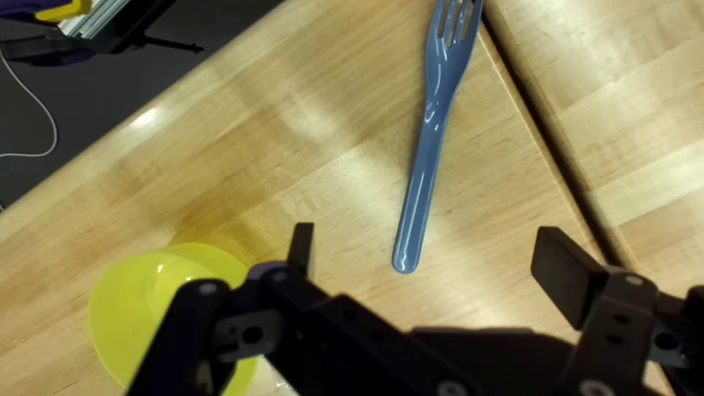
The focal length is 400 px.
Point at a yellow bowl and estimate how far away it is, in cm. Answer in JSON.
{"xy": [127, 313], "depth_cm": 29.3}
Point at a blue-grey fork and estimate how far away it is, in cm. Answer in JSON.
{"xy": [432, 143], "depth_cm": 24.3}
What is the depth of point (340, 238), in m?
0.275
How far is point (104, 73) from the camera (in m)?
1.319
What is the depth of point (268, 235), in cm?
28.4
